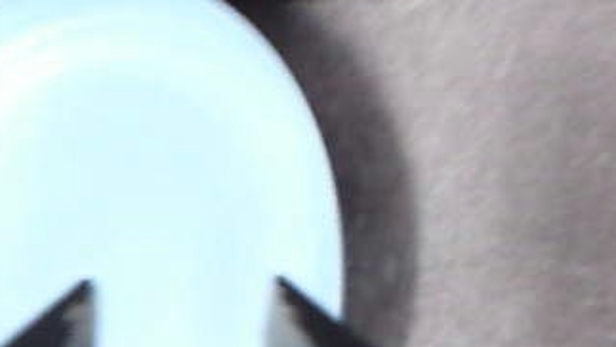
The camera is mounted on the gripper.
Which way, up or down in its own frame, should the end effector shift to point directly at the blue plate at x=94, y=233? The gripper should go down.
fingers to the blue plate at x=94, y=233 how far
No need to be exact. 15 cm away.
